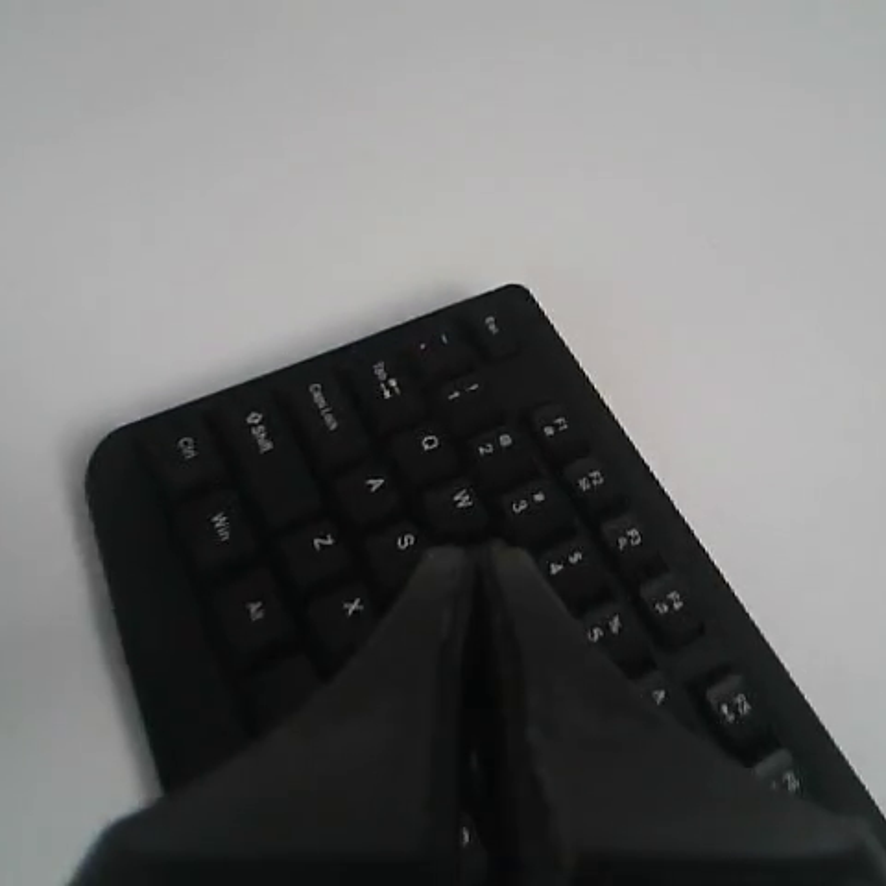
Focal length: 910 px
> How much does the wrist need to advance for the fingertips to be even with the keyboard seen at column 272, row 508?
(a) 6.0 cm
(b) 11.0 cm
(b)
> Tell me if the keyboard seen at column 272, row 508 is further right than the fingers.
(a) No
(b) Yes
(a)
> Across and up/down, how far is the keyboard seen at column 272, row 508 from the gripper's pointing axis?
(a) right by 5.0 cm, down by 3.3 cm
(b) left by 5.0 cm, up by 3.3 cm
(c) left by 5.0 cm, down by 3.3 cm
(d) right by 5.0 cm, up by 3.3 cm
(c)
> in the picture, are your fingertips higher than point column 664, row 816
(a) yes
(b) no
(a)
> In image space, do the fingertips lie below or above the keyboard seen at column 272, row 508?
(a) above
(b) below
(b)
